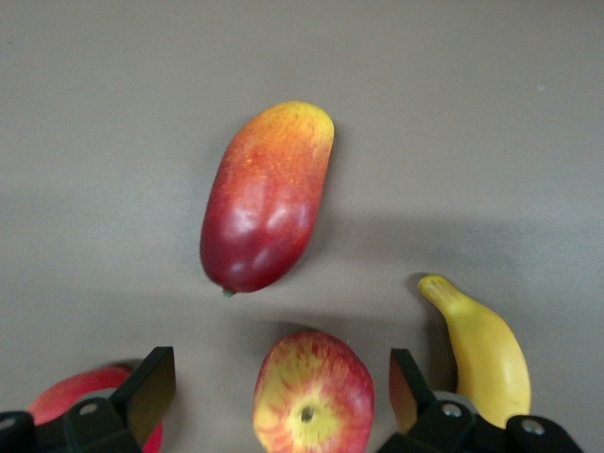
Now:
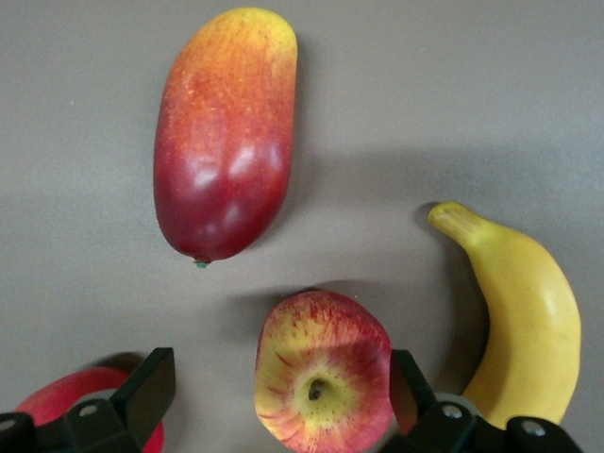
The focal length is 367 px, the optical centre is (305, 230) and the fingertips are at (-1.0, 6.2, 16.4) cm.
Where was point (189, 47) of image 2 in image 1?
[252, 125]
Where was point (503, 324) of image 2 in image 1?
[468, 384]
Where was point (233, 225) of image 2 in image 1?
[261, 266]
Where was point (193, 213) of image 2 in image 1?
[232, 253]
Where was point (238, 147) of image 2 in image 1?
[278, 209]
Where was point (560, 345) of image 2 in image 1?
[511, 409]
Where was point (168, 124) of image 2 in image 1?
[226, 181]
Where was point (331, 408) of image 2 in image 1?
[318, 431]
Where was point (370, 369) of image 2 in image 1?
[354, 403]
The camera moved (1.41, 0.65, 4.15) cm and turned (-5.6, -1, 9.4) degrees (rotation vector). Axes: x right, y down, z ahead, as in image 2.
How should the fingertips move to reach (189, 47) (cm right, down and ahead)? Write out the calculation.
Same point in image 1: (252, 125)
Lens distortion: small
Corrected for the turn = (252, 125) rotated by (5.6, 1, -9.4) degrees = (237, 95)
Disparity in x = 237 - 189 = 48 px
Pixels from centre = 237 - 305 = -68 px
Depth = (focal length × move right - pixels from centre × move ahead) / disparity = (367 × 1.41 - (-68) × 4.15) / 48 = (517.47 - (-282.2)) / 48 = 799.67 / 48 = 16.7 cm
Right of the camera = (x - centre x) × depth / focal length = (189 - 305) × 16.7 / 367 = -5.3 cm
Down from the camera = (y - centre y) × depth / focal length = (47 - 230) × 16.7 / 367 = -8.3 cm
Offset = (right, down, depth) - fingertips = (-5.3, -8.3, 16.7) - (-1.0, 6.2, 16.4) = (-4.3, -14.5, 0.3) cm
Would closing now pinch that exact spot? no
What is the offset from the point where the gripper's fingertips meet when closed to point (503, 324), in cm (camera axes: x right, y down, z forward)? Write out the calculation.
Same point in image 1: (468, 384)
Lens distortion: small
Corrected for the turn = (468, 384) rotated by (5.6, 1, -9.4) degrees = (490, 317)
Disparity in x = 490 - 503 = -13 px
Pixels from centre = 490 - 305 = 185 px
Depth = (focal length × move right - pixels from centre × move ahead) / disparity = (367 × 1.41 - 185 × 4.15) / (-13) = (517.47 - 767.75) / (-13) = -250.28 / (-13) = 19.3 cm
Right of the camera = (x - centre x) × depth / focal length = (503 - 305) × 19.3 / 367 = 10.4 cm
Down from the camera = (y - centre y) × depth / focal length = (324 - 230) × 19.3 / 367 = 4.9 cm
Offset = (right, down, depth) - fingertips = (10.4, 4.9, 19.3) - (-1.0, 6.2, 16.4) = (11.4, -1.3, 2.9) cm
Would closing now pinch that exact spot? no
